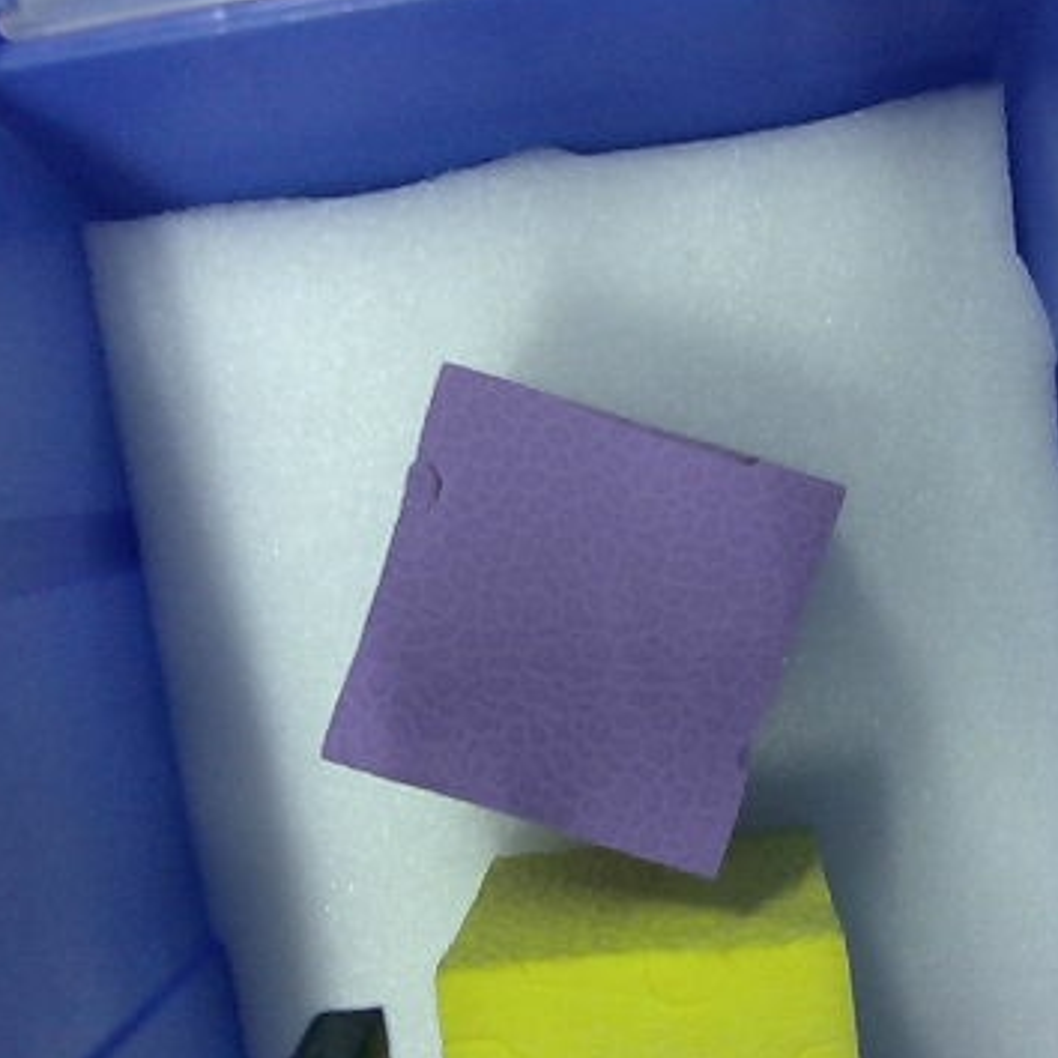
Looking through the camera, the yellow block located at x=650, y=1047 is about 20 cm away.
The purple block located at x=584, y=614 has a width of 6 cm.
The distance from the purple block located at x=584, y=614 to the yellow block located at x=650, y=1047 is 6 cm.
